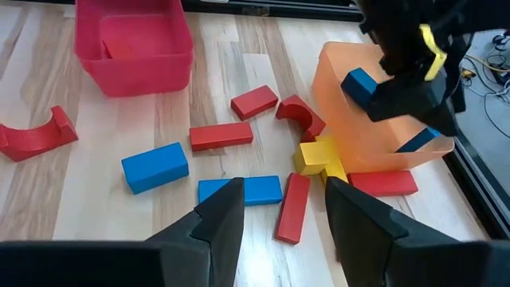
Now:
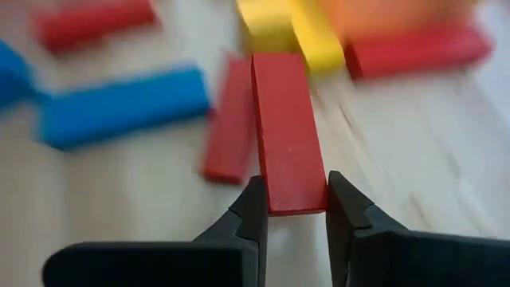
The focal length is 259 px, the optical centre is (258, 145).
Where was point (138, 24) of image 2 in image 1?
[242, 143]
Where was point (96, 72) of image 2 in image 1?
[219, 167]
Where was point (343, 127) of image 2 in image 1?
hidden
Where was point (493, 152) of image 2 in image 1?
hidden
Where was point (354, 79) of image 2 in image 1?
hidden
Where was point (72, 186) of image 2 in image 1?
hidden
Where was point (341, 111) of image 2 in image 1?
hidden
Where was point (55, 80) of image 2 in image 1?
[197, 168]
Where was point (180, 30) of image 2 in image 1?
[262, 149]
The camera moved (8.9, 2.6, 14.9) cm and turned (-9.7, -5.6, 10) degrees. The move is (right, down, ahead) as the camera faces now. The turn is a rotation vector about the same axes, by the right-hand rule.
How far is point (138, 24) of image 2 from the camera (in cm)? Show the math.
In image 1: (242, 143)
Lens distortion: small
Corrected for the turn = (242, 143) rotated by (9.7, 5.6, -10) degrees = (263, 100)
Disparity in x = 263 - 138 = 125 px
Pixels from centre = 263 - 258 = 5 px
Depth = (focal length · move right - pixels from centre · move ahead) / disparity = (259 · 8.9 - 5 · 14.9) / 125 = (2305.1 - 74.5) / 125 = 2230.6 / 125 = 17.8 cm
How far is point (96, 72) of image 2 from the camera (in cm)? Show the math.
In image 1: (219, 167)
Lens distortion: small
Corrected for the turn = (219, 167) rotated by (9.7, 5.6, -10) degrees = (245, 127)
Disparity in x = 245 - 96 = 149 px
Pixels from centre = 245 - 258 = -13 px
Depth = (focal length · move right - pixels from centre · move ahead) / disparity = (259 · 8.9 - (-13) · 14.9) / 149 = (2305.1 - (-193.7)) / 149 = 2498.8 / 149 = 16.8 cm
